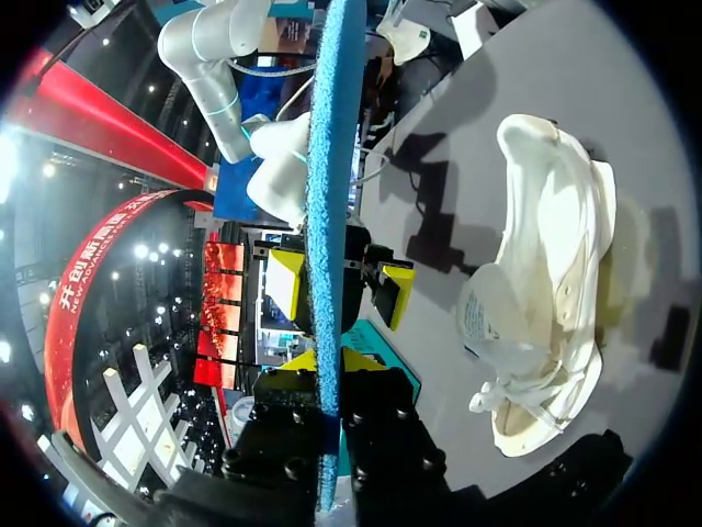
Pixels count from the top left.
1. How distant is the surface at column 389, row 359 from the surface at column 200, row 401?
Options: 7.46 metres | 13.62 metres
7.46 metres
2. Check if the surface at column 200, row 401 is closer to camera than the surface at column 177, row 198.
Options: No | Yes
No
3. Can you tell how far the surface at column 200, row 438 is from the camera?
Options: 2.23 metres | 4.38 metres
4.38 metres
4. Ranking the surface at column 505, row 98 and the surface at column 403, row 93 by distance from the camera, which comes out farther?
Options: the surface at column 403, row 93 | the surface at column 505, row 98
the surface at column 403, row 93
